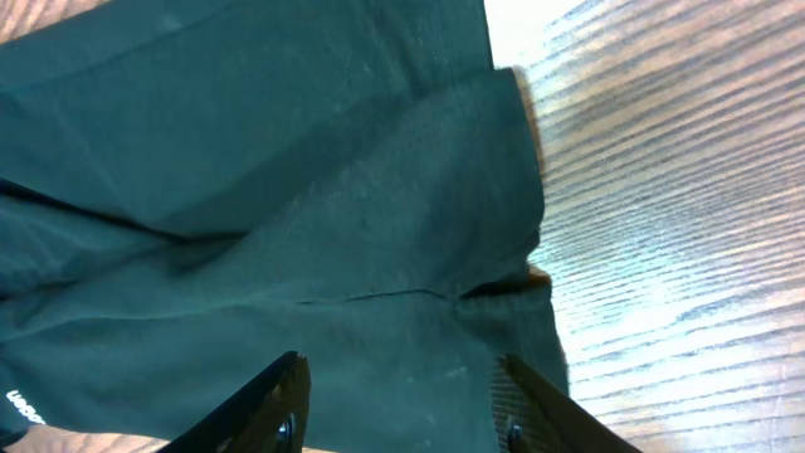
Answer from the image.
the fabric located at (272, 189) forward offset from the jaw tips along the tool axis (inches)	5
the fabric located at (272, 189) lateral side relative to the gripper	left
